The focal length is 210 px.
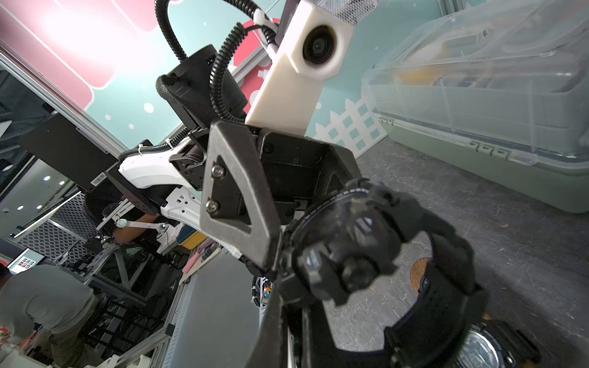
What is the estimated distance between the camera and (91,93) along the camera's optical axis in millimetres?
585

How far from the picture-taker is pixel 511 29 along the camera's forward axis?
27.8 cm

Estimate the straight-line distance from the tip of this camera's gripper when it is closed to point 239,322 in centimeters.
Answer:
54.6

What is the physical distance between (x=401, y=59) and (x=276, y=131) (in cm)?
43.9

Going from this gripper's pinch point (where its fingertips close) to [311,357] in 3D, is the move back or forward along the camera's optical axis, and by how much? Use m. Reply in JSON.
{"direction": "back", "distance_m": 0.034}

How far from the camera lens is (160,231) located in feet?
4.18

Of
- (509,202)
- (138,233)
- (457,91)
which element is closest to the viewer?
(457,91)

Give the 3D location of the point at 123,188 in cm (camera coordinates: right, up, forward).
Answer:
(-30.9, -1.8, 38.2)

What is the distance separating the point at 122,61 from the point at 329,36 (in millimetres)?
687

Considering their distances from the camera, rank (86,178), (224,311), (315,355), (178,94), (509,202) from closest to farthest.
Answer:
(315,355)
(178,94)
(509,202)
(224,311)
(86,178)

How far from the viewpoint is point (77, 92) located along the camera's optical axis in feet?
1.90

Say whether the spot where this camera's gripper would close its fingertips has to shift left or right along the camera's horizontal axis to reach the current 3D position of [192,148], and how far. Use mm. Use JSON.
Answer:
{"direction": "left", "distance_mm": 132}

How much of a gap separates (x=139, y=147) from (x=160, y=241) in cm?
112.4

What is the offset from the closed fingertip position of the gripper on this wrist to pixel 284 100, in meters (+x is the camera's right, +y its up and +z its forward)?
(-0.004, 0.101, 0.049)

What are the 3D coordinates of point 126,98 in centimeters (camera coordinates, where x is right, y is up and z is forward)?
(-47.3, 21.7, 59.8)

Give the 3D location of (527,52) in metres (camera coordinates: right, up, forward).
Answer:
(0.273, 0.134, 0.235)

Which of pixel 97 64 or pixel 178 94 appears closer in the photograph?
pixel 178 94

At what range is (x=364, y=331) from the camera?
346 millimetres

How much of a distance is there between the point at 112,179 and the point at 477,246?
62.8 cm

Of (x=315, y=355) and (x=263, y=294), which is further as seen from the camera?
(x=263, y=294)

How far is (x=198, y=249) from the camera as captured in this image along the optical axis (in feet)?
3.12

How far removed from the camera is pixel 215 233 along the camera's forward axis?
0.13m

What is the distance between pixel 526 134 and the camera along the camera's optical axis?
9.95 inches

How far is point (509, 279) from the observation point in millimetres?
281

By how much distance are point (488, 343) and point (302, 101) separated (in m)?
0.26

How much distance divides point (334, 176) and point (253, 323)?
49.9 cm

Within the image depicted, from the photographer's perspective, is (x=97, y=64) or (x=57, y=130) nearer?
(x=97, y=64)
